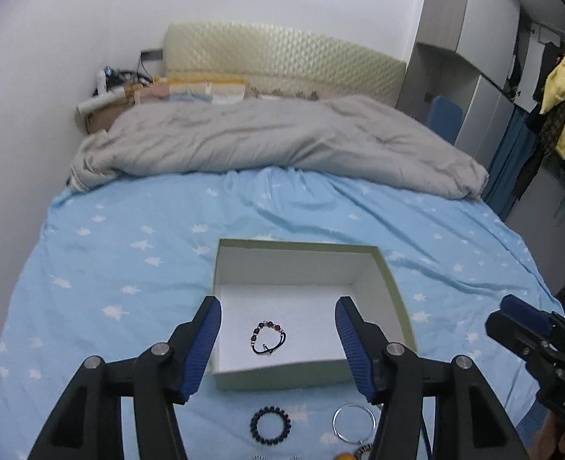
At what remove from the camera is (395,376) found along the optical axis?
0.204 feet

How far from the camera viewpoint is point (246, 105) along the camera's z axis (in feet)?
3.429

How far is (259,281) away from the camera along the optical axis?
1.294ft

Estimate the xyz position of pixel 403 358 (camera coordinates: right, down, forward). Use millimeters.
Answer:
(42, 43, 69)

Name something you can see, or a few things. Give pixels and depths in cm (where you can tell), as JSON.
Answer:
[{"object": "box", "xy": [299, 245], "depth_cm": 34.6}, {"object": "beaded bracelet", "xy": [269, 338]}]

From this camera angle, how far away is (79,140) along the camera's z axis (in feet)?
3.361

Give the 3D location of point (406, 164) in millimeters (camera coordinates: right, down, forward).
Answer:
(456, -243, 807)

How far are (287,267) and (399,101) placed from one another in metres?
1.988

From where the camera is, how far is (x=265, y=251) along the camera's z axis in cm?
34.4

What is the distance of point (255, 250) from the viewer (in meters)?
0.341

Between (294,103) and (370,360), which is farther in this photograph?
(294,103)

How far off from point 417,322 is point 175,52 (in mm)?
1823

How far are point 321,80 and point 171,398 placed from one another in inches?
72.90

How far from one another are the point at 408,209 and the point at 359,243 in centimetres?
28.7

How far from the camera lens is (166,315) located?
333 mm

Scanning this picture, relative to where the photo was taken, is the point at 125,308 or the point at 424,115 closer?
the point at 125,308

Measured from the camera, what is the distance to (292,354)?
328mm
